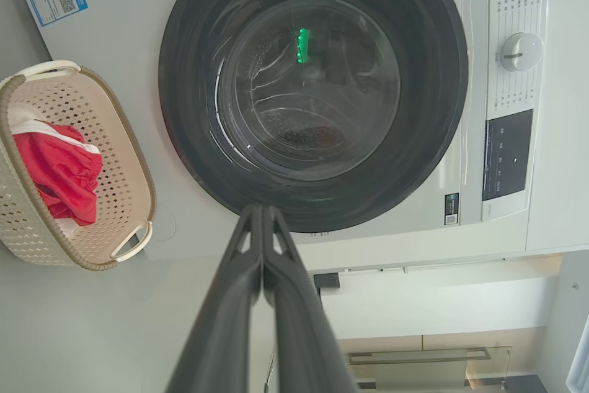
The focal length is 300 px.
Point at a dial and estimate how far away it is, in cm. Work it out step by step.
Location: (523, 47)
Opposite edges: (501, 52), (542, 52)
Span in pixels = 542 − 501 = 41 px
Real span ≈ 6.3 cm
Distance = focal length × real span ÷ span in pixels = 300 × 6.3 ÷ 41 = 46.1 cm
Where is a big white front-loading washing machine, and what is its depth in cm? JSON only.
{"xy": [319, 71], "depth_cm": 48.6}
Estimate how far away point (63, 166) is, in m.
0.40
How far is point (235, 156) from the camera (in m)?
0.52
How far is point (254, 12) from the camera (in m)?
0.44
